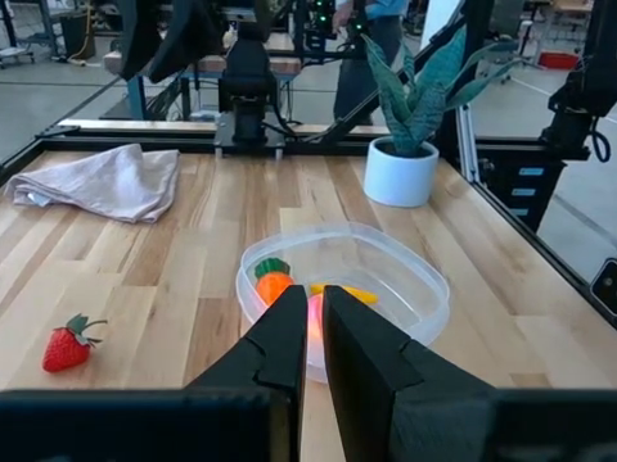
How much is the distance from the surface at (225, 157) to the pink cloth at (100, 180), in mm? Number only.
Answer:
222
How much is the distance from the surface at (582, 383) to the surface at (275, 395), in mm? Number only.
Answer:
399
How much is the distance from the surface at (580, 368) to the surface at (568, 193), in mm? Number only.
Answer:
2590
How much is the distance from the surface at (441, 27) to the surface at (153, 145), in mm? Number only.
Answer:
520
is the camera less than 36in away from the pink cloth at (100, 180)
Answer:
yes
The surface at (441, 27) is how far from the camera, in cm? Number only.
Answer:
67.1
